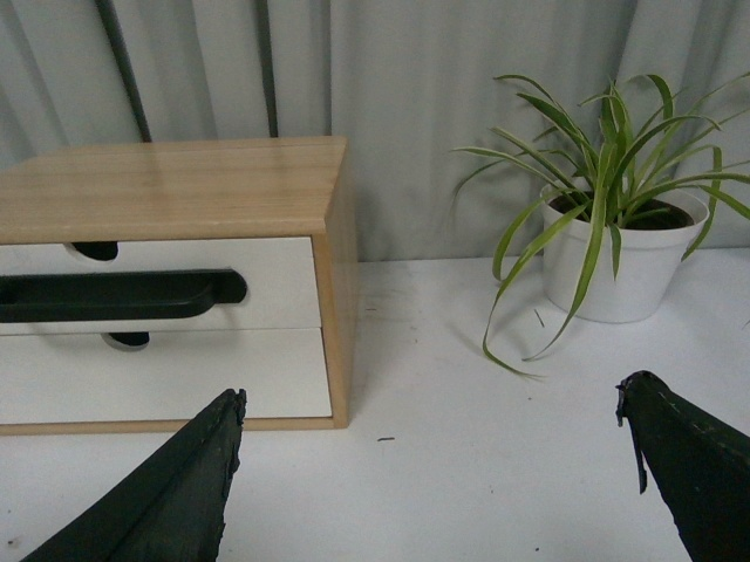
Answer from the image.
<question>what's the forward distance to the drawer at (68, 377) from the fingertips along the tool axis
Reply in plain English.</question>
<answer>Looking down the gripper's axis, the fingertips are behind the drawer at (68, 377) by 23.5 cm.</answer>
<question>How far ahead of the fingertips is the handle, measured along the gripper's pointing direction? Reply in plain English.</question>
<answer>The approach-axis offset between the TCP and the handle is 21.2 cm.</answer>
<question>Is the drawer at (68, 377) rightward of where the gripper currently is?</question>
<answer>No</answer>
